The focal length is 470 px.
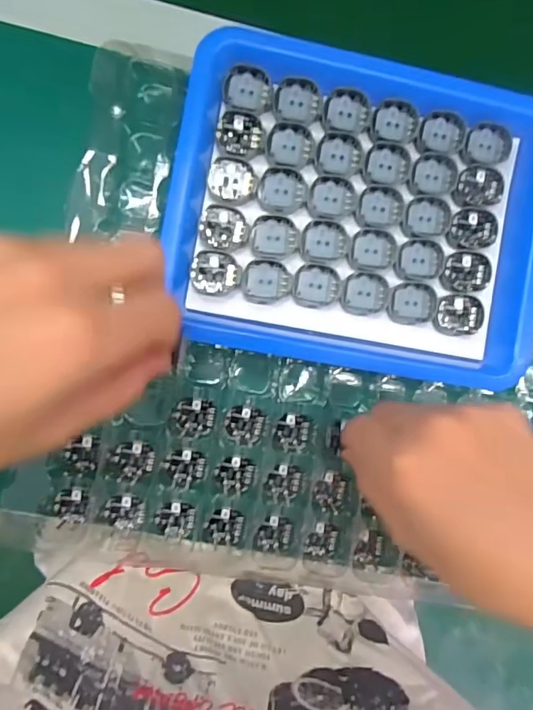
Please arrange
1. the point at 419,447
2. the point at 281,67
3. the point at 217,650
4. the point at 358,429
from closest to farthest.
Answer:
the point at 419,447 < the point at 358,429 < the point at 281,67 < the point at 217,650

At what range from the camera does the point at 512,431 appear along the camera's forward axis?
0.195 metres

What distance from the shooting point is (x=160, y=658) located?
302 millimetres

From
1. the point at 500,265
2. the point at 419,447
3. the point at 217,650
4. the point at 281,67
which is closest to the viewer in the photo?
the point at 419,447

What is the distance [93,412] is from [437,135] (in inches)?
9.59

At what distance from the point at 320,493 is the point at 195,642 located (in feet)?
0.424

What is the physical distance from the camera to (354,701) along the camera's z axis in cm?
29.6

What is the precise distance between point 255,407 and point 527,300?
0.569 feet

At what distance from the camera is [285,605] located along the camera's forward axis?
35.3 centimetres

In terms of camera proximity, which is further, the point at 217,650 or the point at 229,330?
the point at 217,650

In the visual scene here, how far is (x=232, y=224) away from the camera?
260mm

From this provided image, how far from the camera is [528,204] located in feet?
0.874

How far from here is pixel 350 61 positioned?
10.03 inches

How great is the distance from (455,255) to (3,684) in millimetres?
328

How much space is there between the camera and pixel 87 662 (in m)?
0.275

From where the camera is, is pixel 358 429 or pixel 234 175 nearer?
pixel 358 429

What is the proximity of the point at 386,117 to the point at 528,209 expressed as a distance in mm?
101

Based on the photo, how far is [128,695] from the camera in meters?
0.275

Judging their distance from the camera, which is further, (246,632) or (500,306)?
(246,632)

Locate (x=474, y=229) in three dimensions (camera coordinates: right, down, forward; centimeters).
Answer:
(12.5, -7.6, 27.1)

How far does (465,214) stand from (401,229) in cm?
4.0

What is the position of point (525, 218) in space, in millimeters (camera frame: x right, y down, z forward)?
(154, -82, 267)

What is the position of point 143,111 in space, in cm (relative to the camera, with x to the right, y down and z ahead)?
(-8.0, -15.9, 29.4)
